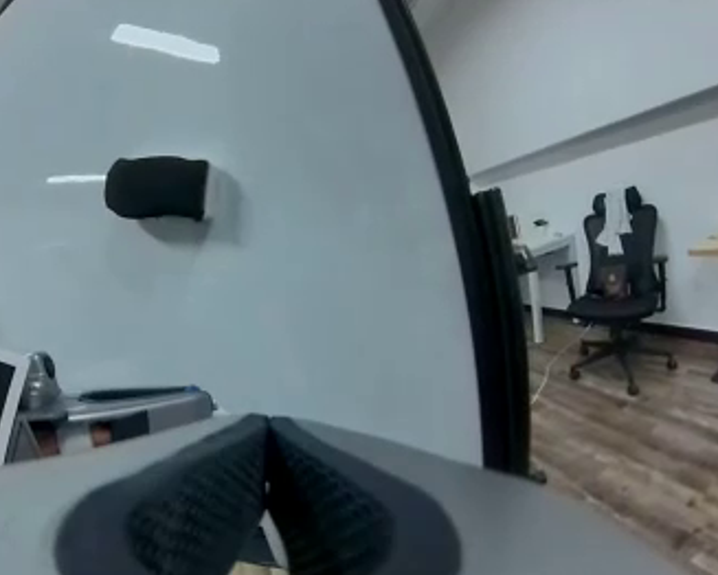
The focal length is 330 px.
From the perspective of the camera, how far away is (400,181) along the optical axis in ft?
0.869

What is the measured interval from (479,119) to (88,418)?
3.729 metres

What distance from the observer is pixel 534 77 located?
2.470 m

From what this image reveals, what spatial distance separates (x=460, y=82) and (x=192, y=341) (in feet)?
12.446

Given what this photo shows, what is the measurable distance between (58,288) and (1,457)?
32.4 centimetres

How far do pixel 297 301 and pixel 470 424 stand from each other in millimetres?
188

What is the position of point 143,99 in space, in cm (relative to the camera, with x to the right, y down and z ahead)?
(-22.1, -20.1, 26.8)

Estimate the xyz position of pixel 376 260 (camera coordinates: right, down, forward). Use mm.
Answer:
(15, -22, 277)

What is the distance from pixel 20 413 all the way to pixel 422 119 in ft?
1.116

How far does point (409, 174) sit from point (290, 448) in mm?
227

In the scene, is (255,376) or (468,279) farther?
(255,376)

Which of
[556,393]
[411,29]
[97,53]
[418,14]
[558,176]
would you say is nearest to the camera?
[411,29]

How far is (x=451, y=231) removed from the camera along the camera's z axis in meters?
0.268

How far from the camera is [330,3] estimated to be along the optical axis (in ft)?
0.791

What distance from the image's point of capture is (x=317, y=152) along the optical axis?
0.266m

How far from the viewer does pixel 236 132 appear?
0.268m

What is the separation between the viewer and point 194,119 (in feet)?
0.880

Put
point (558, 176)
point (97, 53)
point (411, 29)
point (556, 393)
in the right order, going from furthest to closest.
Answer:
point (558, 176)
point (556, 393)
point (97, 53)
point (411, 29)

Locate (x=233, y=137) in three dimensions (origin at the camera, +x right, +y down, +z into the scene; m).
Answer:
(-0.110, -0.139, 0.269)

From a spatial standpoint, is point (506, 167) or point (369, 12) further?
point (506, 167)

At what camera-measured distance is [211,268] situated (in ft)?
0.953

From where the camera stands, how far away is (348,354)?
0.292m
